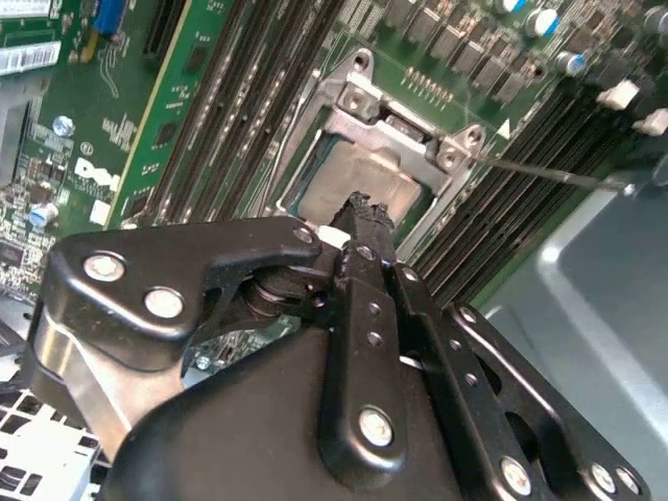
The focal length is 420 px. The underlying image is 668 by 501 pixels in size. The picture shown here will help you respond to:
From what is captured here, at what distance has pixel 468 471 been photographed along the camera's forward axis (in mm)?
66

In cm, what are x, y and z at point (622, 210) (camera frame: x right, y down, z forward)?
(12.3, -1.6, 17.4)

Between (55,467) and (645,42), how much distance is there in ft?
1.116

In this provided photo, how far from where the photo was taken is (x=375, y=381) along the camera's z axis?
0.232ft

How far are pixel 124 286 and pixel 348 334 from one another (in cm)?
4.0

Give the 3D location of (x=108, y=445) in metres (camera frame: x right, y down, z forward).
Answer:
(-0.034, 0.030, 0.062)

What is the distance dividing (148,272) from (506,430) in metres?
0.070

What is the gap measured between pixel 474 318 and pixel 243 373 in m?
0.075

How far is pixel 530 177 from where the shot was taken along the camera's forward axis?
0.593 ft

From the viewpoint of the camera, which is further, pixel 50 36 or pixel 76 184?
pixel 76 184

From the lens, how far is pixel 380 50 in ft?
0.509

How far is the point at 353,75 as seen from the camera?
157mm

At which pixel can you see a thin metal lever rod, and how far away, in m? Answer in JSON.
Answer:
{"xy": [552, 175], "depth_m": 0.181}

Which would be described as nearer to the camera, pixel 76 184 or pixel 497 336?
pixel 497 336

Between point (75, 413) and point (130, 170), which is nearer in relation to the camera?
point (75, 413)

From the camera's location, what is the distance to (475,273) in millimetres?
206

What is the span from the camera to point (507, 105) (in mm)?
166

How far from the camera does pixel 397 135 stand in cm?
16.6
